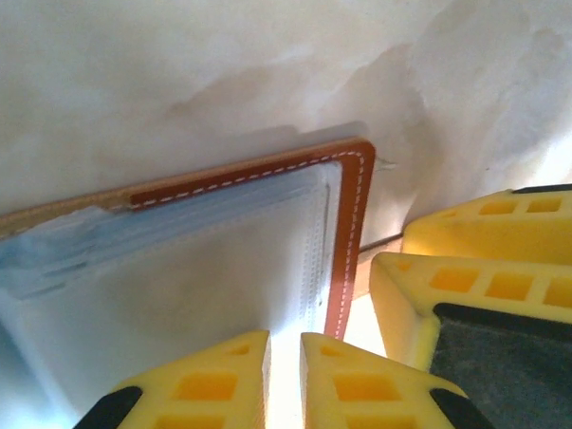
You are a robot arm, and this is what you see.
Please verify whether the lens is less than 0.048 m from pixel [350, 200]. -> no
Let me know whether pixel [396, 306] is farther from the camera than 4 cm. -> yes
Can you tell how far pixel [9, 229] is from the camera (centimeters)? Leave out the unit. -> 6.0
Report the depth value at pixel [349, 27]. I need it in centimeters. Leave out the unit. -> 7.6
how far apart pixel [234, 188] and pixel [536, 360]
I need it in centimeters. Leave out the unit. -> 6.4
